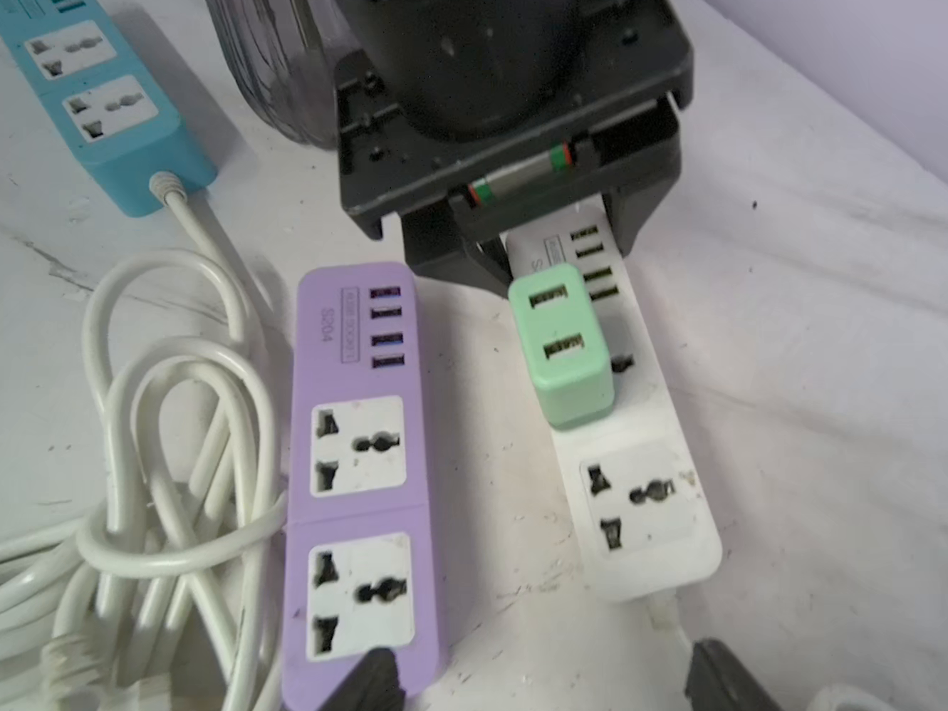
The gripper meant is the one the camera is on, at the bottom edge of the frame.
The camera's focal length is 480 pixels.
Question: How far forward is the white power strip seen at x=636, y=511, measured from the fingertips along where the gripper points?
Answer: 79 millimeters

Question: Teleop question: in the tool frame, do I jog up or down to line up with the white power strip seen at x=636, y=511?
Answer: Down

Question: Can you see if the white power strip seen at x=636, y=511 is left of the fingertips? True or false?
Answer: False

